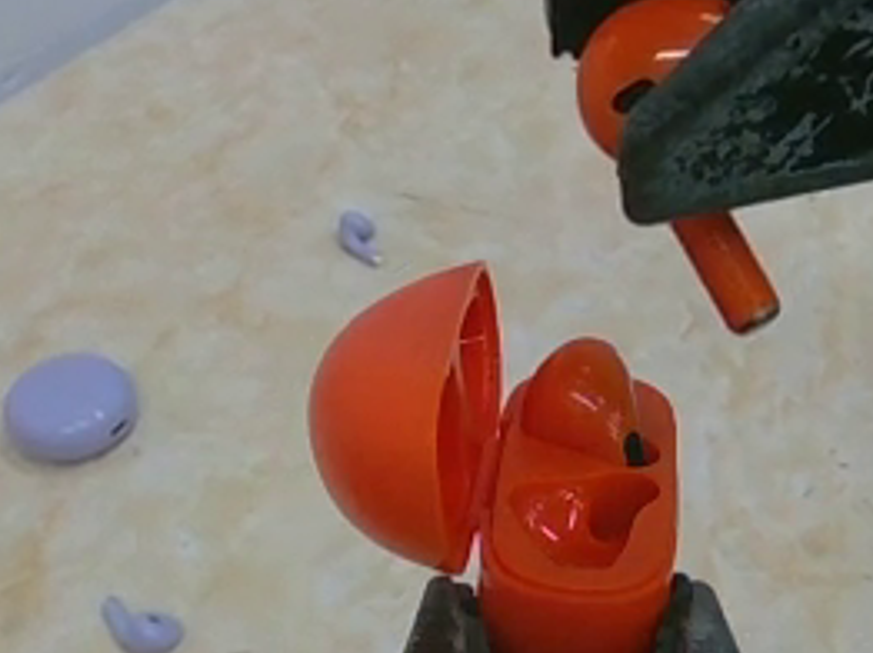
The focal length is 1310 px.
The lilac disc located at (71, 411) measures 5.0 cm across.
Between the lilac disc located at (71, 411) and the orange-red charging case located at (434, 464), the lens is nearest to the orange-red charging case.
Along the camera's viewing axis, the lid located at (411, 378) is 12.7 cm out.
